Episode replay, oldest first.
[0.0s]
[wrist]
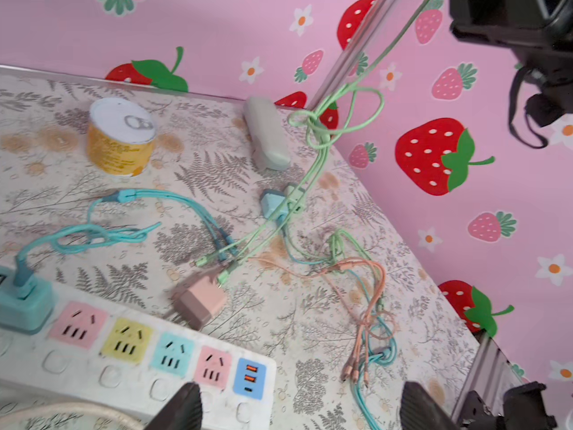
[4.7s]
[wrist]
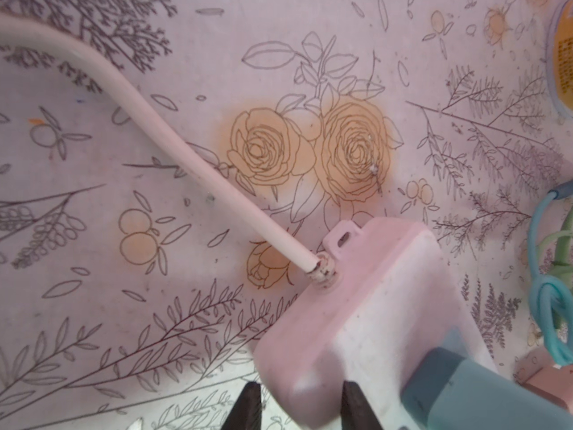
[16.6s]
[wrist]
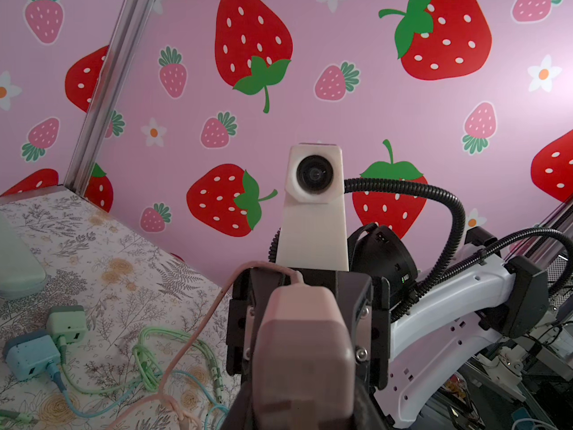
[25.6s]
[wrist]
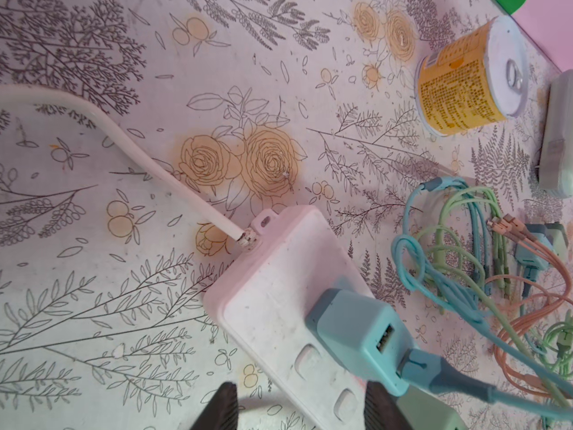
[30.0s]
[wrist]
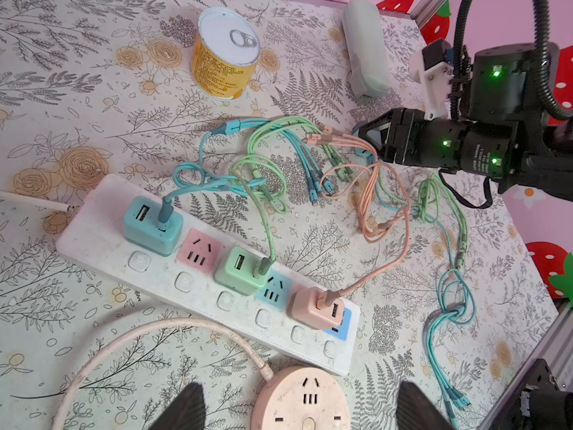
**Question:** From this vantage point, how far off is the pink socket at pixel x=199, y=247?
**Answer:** 29.8 centimetres

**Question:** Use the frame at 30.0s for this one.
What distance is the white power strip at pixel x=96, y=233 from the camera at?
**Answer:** 26.5 centimetres

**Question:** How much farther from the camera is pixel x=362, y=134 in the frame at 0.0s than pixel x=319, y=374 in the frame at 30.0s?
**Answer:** 53.7 centimetres

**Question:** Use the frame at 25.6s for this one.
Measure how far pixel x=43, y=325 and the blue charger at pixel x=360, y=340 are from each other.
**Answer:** 13.6 centimetres

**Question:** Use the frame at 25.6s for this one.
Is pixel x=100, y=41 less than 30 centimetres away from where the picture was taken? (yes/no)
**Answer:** yes

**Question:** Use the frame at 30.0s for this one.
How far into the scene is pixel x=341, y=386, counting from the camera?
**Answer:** 34.5 centimetres

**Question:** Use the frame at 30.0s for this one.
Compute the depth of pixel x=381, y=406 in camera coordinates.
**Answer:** 35.8 centimetres

